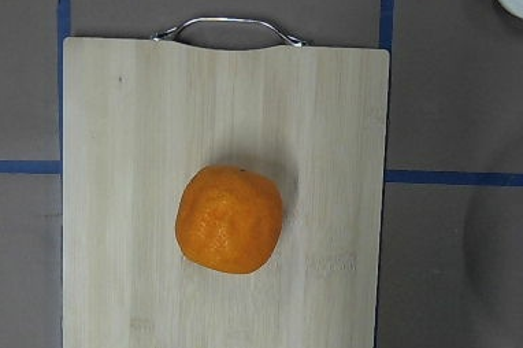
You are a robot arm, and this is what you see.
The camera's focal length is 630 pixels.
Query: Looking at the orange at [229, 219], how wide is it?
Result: 7.0 centimeters
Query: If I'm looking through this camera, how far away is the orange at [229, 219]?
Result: 41.2 centimeters
